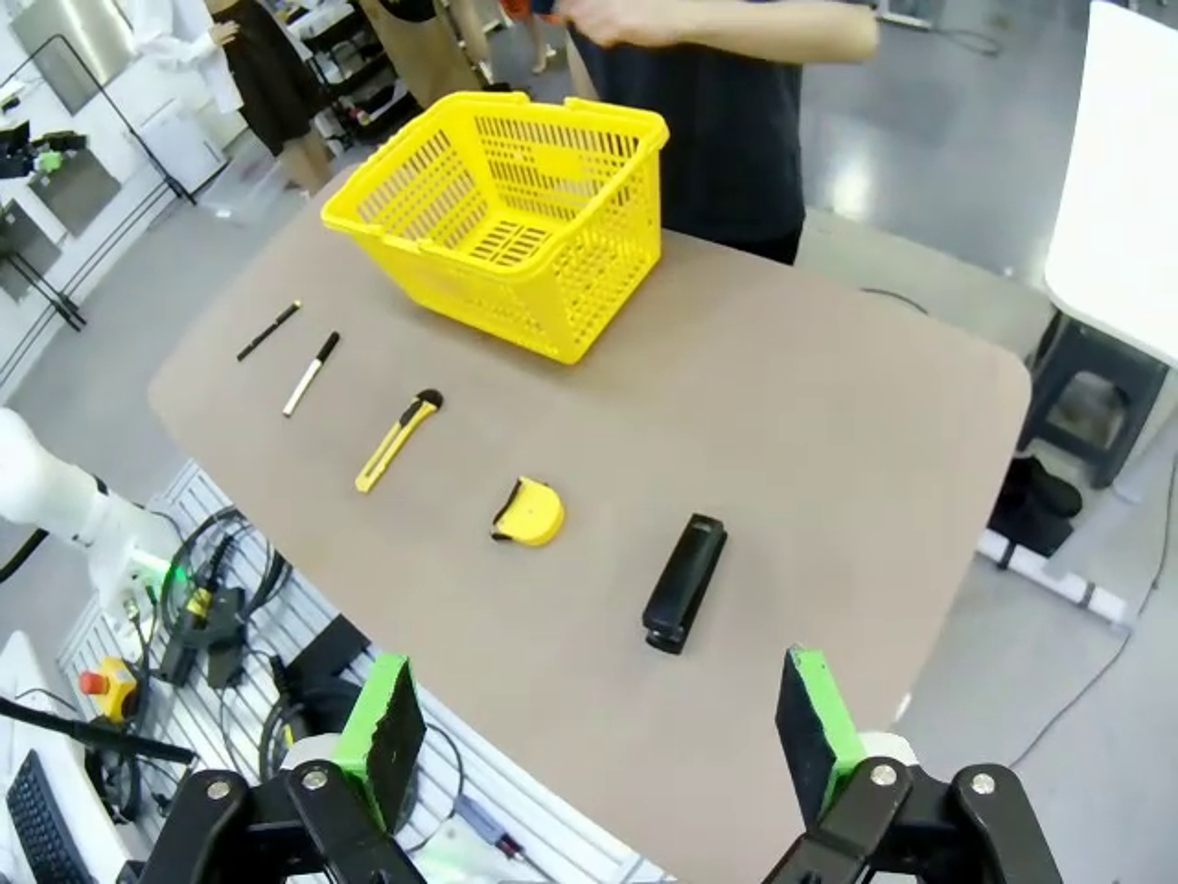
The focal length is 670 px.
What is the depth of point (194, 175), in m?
3.405
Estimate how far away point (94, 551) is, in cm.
83.0
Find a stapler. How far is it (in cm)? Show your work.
Position in the image: (685, 581)
Opposite edges: (660, 573), (703, 590)
Size in the image = √((703 - 660)² + (590 - 573)²) = 46 px
Physical size ≈ 3.8 cm
Depth = focal length × physical size / size in the image = 670 × 3.8 / 46 = 55.3 cm
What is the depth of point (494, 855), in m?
0.612
